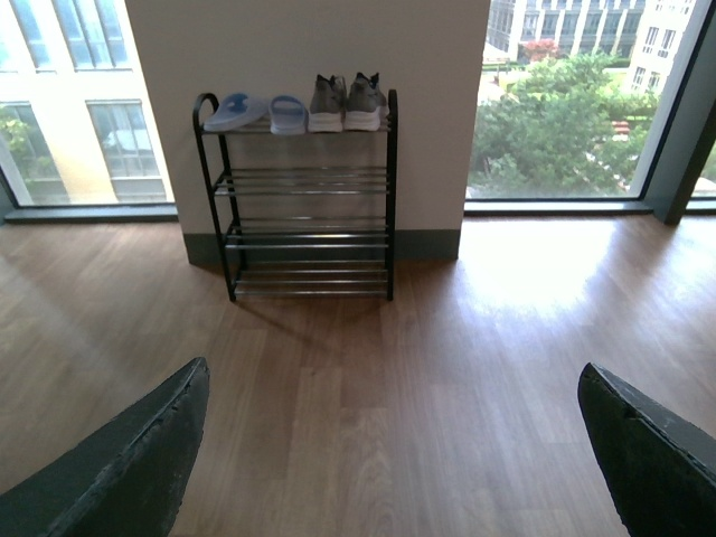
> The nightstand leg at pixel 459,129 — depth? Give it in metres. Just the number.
Nightstand leg not visible
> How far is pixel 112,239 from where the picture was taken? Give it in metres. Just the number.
1.7
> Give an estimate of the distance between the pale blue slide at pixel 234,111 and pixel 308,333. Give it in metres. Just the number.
0.6
